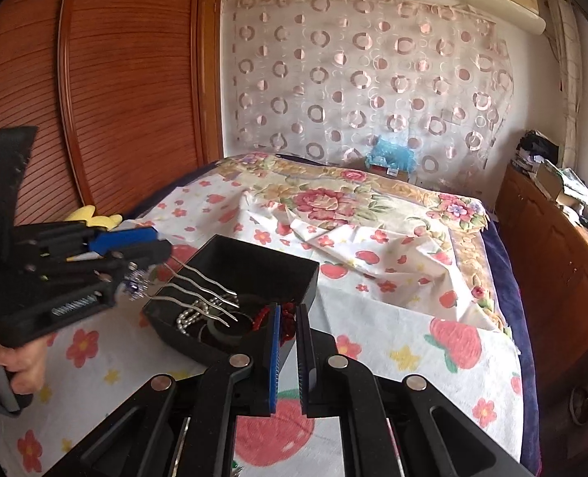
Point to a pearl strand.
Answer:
[191, 318]

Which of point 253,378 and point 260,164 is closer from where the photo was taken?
point 253,378

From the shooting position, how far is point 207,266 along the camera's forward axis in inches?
10.90

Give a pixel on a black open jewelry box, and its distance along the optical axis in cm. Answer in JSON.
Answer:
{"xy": [257, 260], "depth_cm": 27.5}

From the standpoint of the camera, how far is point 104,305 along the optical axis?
0.326 feet

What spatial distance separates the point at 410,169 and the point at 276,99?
1.214 m

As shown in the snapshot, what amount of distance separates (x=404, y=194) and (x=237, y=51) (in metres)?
1.822

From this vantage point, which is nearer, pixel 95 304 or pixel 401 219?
pixel 95 304

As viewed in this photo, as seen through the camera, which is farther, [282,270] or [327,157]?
[327,157]

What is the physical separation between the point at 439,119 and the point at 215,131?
1895 mm

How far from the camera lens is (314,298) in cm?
28.0

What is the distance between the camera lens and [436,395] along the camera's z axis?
0.178 feet

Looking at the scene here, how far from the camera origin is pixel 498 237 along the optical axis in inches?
34.85

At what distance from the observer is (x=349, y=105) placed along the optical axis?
1.730 m

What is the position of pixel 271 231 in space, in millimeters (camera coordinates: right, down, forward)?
(-73, -24, 803)

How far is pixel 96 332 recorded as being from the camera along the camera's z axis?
0.221 meters

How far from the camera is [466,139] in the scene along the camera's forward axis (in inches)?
58.13

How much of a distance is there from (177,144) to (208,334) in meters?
1.147

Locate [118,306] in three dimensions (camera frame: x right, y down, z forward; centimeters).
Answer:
(-22.5, 8.5, 25.9)
